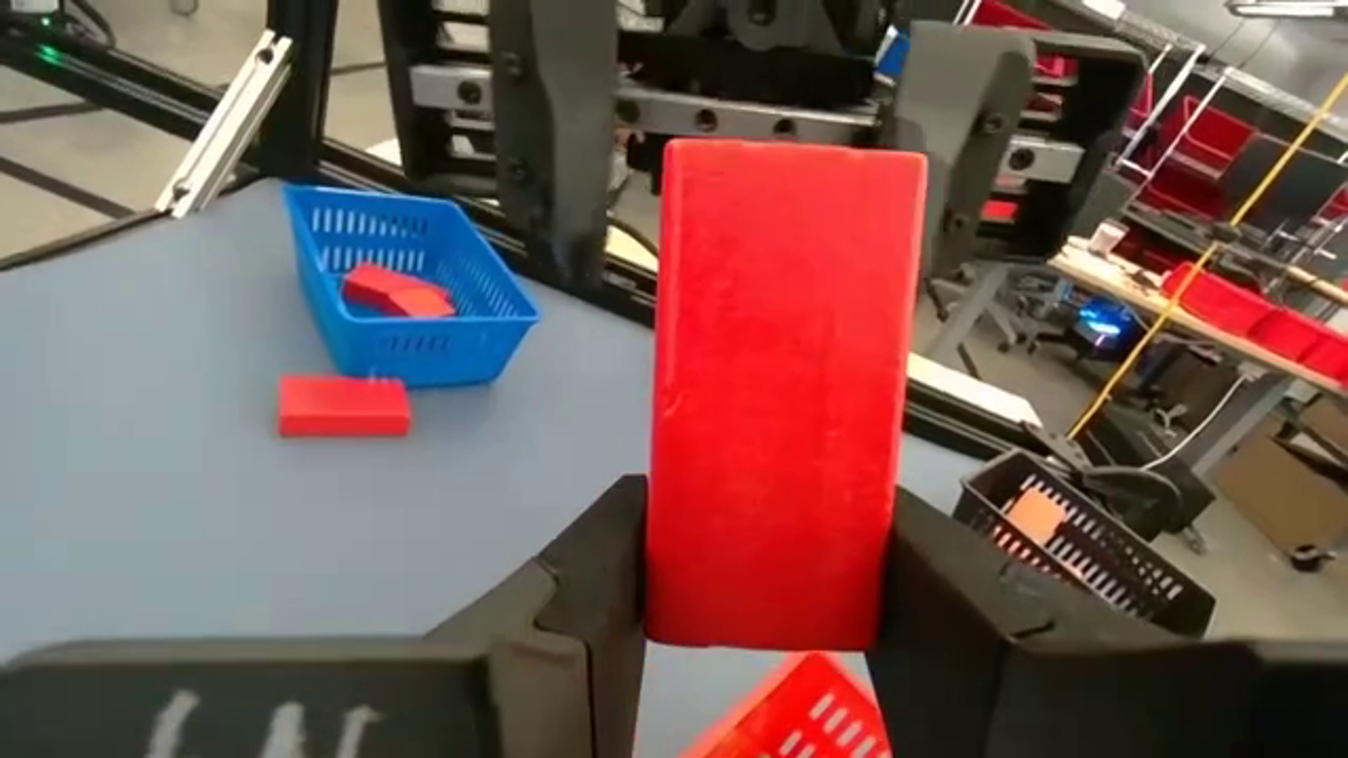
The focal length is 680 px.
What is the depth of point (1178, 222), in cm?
322.9
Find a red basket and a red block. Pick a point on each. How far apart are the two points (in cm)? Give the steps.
Red basket: pixel (807, 716), depth ~ 27.3 cm
Red block: pixel (793, 217), depth ~ 7.6 cm
Gap across the image ~ 15.8 cm
Depth gap = 27.3 - 7.6 = 19.7 cm
Distance = sqrt(gap across the image**2 + depth gap**2) = sqrt(15.8**2 + 19.7**2) = 25.3 cm
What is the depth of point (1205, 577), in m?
2.359
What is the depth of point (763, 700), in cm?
24.5
